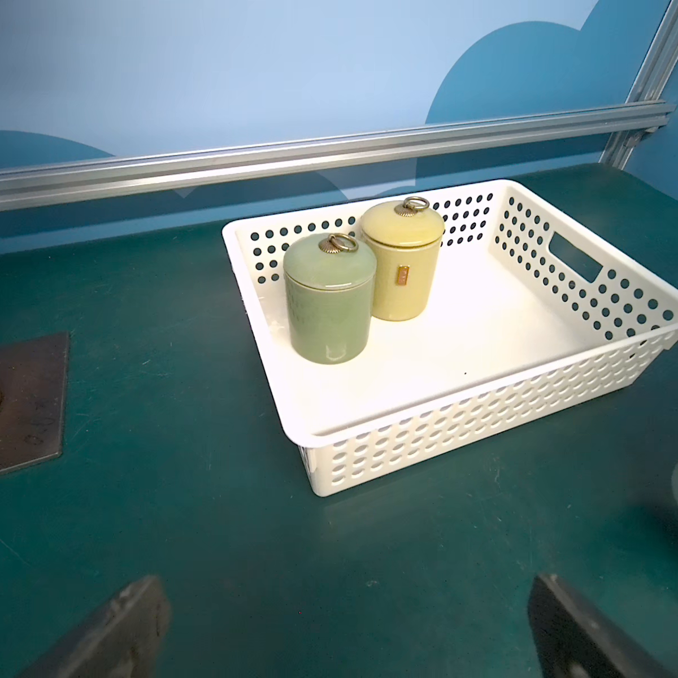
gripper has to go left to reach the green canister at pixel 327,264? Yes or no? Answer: yes
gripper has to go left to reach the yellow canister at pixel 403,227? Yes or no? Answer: no
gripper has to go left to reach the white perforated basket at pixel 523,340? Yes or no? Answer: no
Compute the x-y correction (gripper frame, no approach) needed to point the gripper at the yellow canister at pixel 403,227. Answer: 4.9 centimetres to the right, then 4.0 centimetres up
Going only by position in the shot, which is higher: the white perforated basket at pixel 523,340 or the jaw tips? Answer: the white perforated basket at pixel 523,340
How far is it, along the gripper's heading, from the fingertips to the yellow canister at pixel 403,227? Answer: 29.4 centimetres
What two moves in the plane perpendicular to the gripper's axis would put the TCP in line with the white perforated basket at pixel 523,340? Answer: 17.4 centimetres to the right, then 5.9 centimetres down
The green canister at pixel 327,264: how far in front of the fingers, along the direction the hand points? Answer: 24.3 centimetres
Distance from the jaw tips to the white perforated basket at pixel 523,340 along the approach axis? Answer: 28.7 centimetres
